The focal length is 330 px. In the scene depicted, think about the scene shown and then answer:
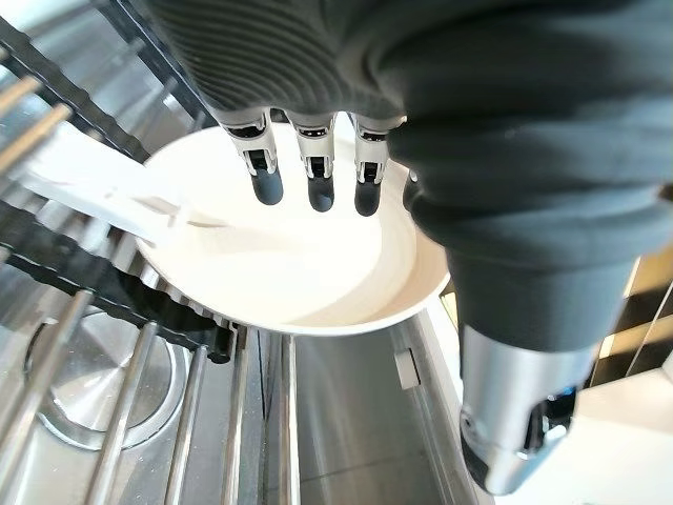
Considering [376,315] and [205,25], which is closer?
[205,25]

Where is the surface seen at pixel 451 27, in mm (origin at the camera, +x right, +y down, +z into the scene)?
(14, -33, 44)

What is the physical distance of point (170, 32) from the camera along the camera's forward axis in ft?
0.22

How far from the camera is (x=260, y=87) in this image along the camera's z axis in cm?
7.6

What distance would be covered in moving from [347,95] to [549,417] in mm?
83

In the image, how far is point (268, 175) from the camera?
0.487 feet

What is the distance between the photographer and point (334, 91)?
0.244ft

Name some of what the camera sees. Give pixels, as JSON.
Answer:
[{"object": "plate", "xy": [296, 262]}]

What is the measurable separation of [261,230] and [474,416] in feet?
0.58

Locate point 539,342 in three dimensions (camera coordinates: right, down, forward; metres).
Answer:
(0.036, 0.013, 0.061)

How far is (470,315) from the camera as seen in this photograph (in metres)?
0.07

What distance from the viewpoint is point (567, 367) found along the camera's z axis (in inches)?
2.48

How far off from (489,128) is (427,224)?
0.062ft

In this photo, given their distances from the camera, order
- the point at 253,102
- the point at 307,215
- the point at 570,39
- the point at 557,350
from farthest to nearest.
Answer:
the point at 307,215, the point at 253,102, the point at 557,350, the point at 570,39

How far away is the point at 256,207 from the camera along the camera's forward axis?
22.6 centimetres

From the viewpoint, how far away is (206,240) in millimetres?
194

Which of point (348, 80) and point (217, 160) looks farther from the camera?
point (217, 160)
